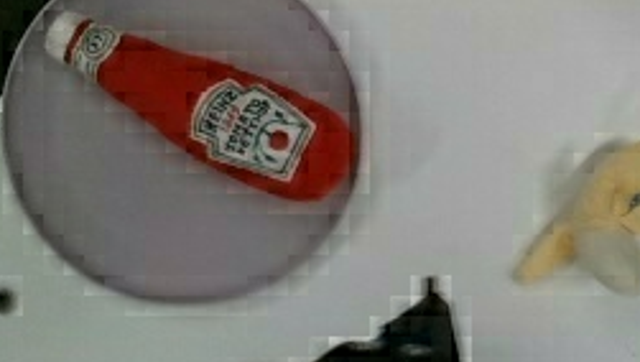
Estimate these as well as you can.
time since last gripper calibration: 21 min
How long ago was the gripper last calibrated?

21 min ago

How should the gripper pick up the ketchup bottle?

Grip it gently across its narrow neck and lift it straight up.

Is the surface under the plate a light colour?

Yes, it's whitish.

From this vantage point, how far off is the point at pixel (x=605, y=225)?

~550 mm

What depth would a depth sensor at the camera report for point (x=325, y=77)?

~568 mm

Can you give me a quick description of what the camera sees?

A red Heinz ketchup bottle, apparently a soft toy, lies on a round grey plate on a white surface, with a yellowish plush-looking item at the right edge and a black shape at the bottom.

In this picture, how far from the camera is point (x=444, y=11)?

~571 mm

